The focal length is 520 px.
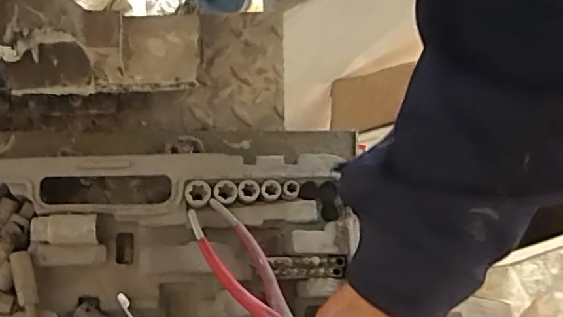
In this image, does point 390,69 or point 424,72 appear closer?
point 424,72

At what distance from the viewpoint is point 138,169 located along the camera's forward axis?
1.583 ft

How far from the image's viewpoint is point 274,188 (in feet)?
1.636

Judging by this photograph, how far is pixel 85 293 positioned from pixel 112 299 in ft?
0.090

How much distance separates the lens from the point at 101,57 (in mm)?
483

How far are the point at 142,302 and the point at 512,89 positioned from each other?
322 mm

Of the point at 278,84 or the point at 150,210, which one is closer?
the point at 150,210

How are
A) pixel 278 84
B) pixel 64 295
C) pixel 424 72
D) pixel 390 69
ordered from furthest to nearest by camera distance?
1. pixel 390 69
2. pixel 278 84
3. pixel 64 295
4. pixel 424 72

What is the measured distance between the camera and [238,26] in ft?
1.962

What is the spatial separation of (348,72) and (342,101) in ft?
0.159

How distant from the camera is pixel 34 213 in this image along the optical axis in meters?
0.462

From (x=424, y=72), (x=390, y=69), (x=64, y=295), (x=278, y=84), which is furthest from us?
(x=390, y=69)

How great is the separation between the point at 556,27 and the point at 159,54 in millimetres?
310

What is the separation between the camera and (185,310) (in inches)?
18.73

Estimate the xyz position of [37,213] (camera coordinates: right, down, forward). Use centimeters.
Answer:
(-22.9, 4.9, 45.5)

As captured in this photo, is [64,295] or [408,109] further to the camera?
[64,295]

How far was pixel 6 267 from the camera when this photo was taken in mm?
440

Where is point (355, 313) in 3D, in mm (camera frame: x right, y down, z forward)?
(45, 100, 348)

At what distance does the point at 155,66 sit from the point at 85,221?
0.536 ft

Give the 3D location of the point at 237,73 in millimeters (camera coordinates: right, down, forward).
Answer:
(-53, -90, 583)

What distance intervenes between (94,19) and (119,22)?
25mm

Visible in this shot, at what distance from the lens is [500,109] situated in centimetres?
33.8

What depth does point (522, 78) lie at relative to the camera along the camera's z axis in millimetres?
335
